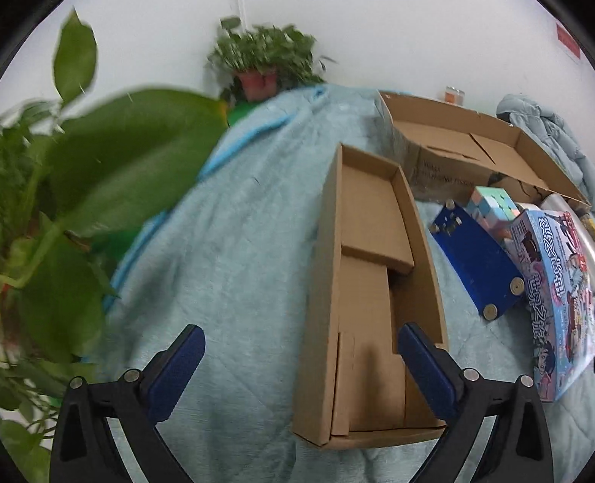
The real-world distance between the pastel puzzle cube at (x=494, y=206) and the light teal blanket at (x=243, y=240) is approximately 338 mm.
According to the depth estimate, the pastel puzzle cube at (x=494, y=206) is 226 mm from the camera.
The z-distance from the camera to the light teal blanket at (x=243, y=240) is 291 mm.
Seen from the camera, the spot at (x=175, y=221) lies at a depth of 310 mm.
